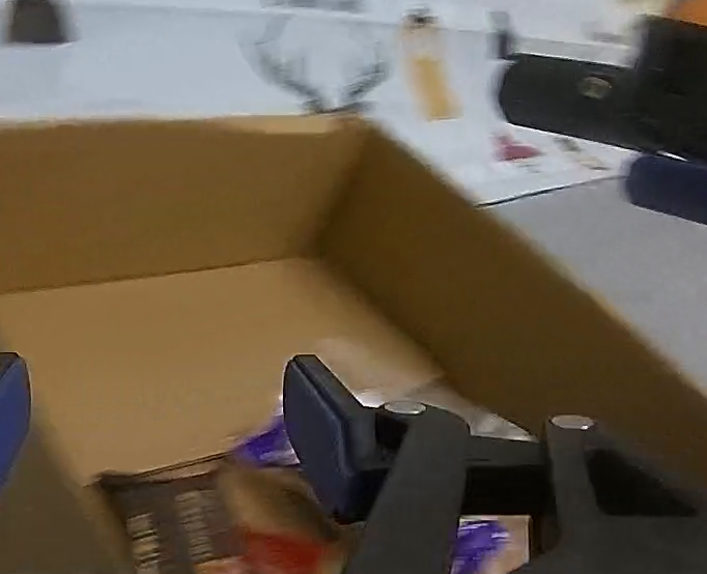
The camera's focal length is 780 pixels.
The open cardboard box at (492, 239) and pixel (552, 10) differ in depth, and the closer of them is the open cardboard box at (492, 239).
